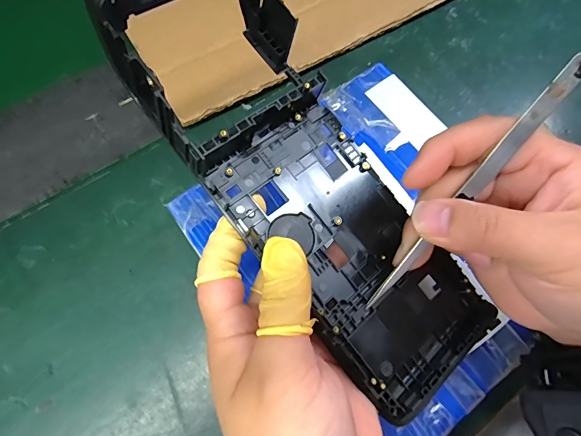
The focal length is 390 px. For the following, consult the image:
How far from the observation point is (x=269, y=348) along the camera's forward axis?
138mm

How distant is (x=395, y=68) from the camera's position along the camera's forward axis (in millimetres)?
294

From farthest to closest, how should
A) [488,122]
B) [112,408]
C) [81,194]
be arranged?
1. [81,194]
2. [112,408]
3. [488,122]

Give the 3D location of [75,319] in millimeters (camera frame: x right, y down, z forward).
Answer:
(-123, 58, 233)

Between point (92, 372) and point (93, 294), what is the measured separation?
1.68 inches

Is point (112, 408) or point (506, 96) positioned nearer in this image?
point (112, 408)

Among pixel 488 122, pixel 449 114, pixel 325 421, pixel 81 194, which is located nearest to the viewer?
pixel 325 421

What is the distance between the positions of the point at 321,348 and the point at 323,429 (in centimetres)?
4.9

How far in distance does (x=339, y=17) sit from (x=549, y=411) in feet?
0.934

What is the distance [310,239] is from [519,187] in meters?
0.092

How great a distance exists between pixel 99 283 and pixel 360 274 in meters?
0.158

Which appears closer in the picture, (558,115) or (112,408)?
(112,408)

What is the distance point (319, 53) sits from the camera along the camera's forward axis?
0.285 meters

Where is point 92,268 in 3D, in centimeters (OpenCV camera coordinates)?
(-12.0, 3.0, 24.2)

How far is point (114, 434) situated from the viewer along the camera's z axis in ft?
0.718

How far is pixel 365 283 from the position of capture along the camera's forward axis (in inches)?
7.13

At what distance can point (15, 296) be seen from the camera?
0.238 metres

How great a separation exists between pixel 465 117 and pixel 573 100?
0.305ft

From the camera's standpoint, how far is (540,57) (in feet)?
1.007

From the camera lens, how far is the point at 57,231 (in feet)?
0.824

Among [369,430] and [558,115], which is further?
[558,115]

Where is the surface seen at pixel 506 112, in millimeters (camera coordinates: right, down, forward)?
(167, -82, 291)

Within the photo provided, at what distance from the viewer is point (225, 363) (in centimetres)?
14.8
